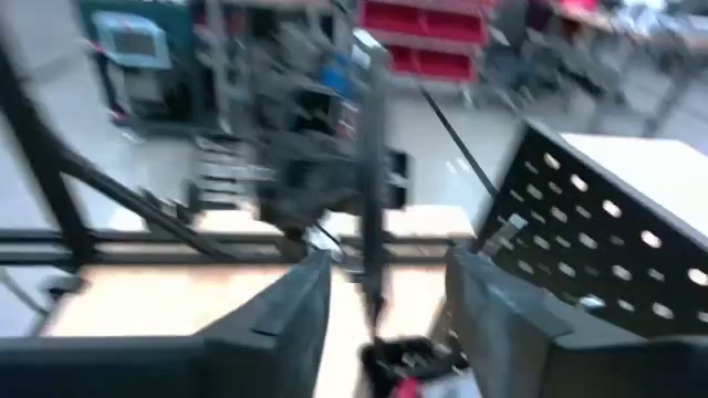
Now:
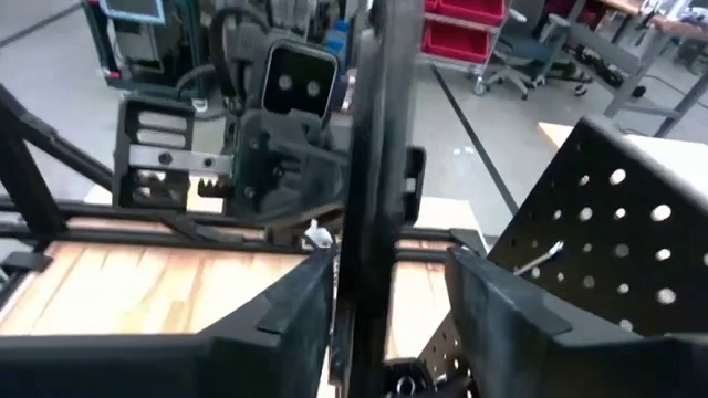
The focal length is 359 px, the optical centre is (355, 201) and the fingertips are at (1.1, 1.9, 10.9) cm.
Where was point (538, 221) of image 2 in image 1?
[508, 204]
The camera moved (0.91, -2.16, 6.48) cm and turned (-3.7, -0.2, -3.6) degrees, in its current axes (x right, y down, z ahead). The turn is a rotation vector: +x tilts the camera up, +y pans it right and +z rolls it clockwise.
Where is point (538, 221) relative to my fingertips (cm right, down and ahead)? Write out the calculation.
In image 1: (508, 204)
Lens distortion: small
Without the rotation = (508, 204) rotated by (3.7, 0.2, 3.6) degrees = (510, 190)
Shift in y = 190 - 221 = -31 px
Pixels from centre = 190 - 201 = -11 px
Depth = (focal length * move down - pixels from centre * move ahead) / shift = (359 * (-2.16) - (-11) * 6.48) / (-31) = (-775.44 - (-71.28)) / (-31) = -704.16 / (-31) = 22.7 cm
Right of the camera = (x - centre x) * depth / focal length = (538 - 355) * 22.7 / 359 = 11.6 cm
Down from the camera = (y - centre y) * depth / focal length = (221 - 201) * 22.7 / 359 = 1.3 cm
From the fingertips = (right, down, depth) - fingertips = (11.6, 1.3, 22.7) - (1.1, 1.9, 10.9) = (10.5, -0.6, 11.8) cm
Would closing now pinch that exact spot? no
